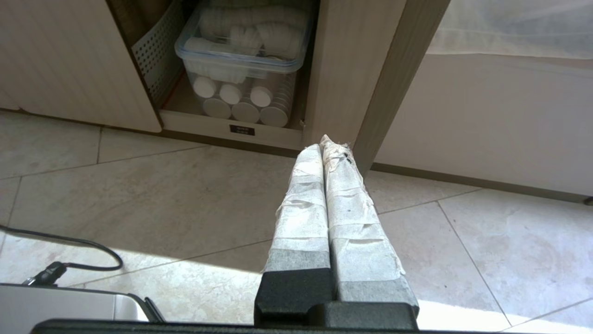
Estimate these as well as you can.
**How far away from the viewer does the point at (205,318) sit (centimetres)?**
The point at (205,318) sits about 63.8 cm away.

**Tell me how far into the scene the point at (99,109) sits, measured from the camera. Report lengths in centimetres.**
Maybe 81.8 cm.

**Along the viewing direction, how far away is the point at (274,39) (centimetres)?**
77.2 cm, roughly.

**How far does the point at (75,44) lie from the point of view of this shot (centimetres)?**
Roughly 64.5 cm from the viewpoint.

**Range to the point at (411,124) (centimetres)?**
About 72.6 cm.

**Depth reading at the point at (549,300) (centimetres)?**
Somewhere near 71.4 cm.

